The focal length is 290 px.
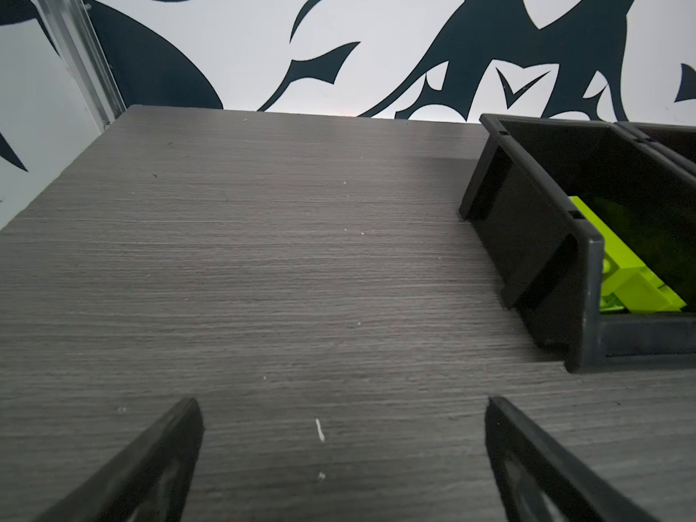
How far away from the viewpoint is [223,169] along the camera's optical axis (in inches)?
11.91

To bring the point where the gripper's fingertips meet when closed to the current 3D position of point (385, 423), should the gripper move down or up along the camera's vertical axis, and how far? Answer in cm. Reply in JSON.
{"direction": "down", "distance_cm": 3.3}

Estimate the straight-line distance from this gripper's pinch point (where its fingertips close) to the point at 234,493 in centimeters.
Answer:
7.9

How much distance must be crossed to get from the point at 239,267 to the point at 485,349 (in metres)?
0.18

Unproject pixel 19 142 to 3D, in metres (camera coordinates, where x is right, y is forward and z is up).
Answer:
(-0.353, 0.297, 0.118)

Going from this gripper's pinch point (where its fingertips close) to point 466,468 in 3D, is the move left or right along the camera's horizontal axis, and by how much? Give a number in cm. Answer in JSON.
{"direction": "right", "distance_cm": 6.2}

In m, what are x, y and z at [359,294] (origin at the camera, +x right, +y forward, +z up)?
(0.008, 0.212, -0.022)

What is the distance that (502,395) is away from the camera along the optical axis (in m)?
0.17

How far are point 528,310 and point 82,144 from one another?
1.770 feet

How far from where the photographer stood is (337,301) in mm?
206

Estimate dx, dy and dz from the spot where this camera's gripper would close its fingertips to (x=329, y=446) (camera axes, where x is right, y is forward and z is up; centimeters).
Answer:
(-0.6, 5.3, -3.9)

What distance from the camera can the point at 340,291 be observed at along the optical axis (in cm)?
21.2

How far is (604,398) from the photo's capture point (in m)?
0.18

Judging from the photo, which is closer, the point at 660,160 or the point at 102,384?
the point at 102,384

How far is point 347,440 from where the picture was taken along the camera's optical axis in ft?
0.50

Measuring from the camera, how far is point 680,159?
0.21 metres

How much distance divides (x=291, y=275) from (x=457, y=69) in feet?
1.32

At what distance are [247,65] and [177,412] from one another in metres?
0.45

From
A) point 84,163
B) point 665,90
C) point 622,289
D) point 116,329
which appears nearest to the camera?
point 116,329

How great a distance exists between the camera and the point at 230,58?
39.1 centimetres

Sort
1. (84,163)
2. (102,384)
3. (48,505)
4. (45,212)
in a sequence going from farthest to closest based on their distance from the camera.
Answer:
(84,163) > (45,212) > (102,384) > (48,505)

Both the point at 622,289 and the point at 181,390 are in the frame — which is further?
the point at 622,289

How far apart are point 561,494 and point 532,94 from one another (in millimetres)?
549

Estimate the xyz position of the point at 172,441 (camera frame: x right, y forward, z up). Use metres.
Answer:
(-0.048, 0.081, -0.046)

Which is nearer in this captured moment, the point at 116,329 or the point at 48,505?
the point at 48,505

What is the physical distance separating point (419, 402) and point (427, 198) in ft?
0.63

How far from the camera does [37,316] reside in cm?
17.8
